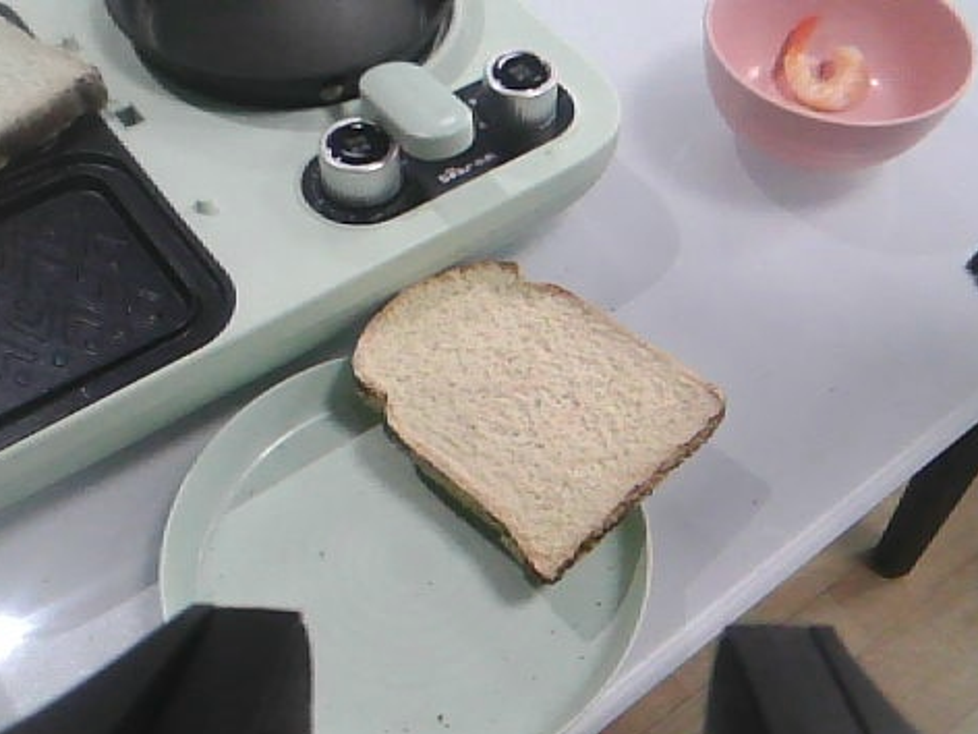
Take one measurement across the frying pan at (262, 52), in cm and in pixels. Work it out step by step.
Physical span ≈ 12.6 cm
Edges: (139, 53), (423, 53)
Span in pixels = 423 − 139 = 284 px
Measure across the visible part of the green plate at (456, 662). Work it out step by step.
Physical span ≈ 17.6 cm
Edges: (180, 494), (592, 700)
Span in pixels = √((592 − 180)² + (700 − 494)²) = 461 px
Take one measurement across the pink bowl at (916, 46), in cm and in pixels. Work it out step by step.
Physical span ≈ 12.4 cm
Edges: (709, 85), (966, 85)
Span in pixels = 966 − 709 = 257 px
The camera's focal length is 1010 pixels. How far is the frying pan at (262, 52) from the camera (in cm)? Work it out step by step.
Depth = focal length × physical span / span in pixels = 1010 × 12.6 / 284 = 44.8 cm
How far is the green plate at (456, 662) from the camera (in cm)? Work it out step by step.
Depth = focal length × physical span / span in pixels = 1010 × 17.6 / 461 = 38.6 cm
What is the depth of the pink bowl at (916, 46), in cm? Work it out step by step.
Depth = focal length × physical span / span in pixels = 1010 × 12.4 / 257 = 48.7 cm
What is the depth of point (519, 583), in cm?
40.3
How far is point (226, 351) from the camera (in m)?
0.392
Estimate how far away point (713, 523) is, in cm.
42.7
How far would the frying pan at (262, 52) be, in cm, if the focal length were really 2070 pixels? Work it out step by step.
Depth = focal length × physical span / span in pixels = 2070 × 12.6 / 284 = 91.8 cm
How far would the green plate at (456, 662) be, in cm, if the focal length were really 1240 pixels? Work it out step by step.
Depth = focal length × physical span / span in pixels = 1240 × 17.6 / 461 = 47.3 cm
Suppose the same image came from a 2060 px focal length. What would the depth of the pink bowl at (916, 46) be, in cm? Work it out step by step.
Depth = focal length × physical span / span in pixels = 2060 × 12.4 / 257 = 99.4 cm
